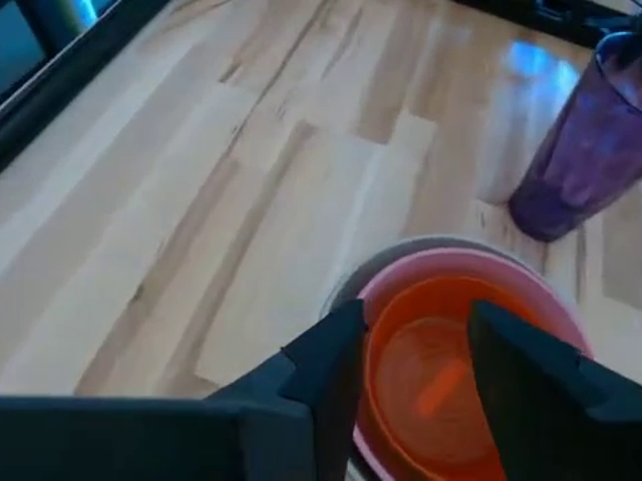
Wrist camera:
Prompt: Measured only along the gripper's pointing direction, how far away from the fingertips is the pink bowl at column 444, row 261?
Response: I'd say 15.8 centimeters.

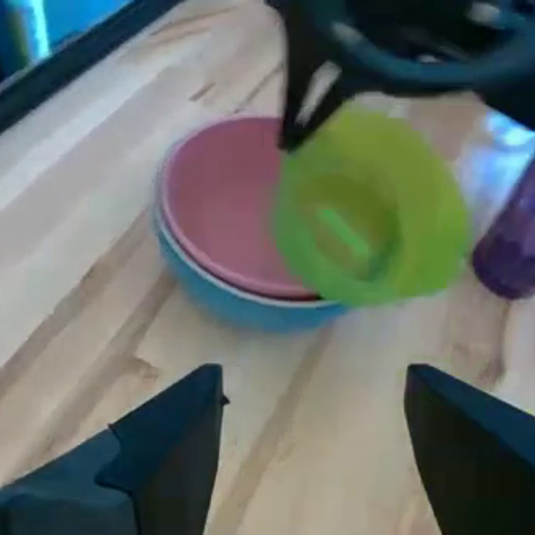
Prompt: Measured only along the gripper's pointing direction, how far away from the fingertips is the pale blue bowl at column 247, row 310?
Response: I'd say 20.7 centimeters.

